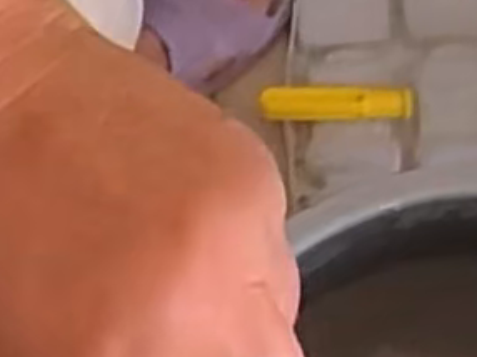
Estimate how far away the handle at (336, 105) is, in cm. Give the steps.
Endpoints: (258, 103), (414, 103)
Actual span ≈ 10.0 cm
Span in the image = 414 − 258 = 156 px
Focal length ≈ 1080 px
Depth = focal length × actual span / span in the image = 1080 × 10.0 / 156 = 69.2 cm
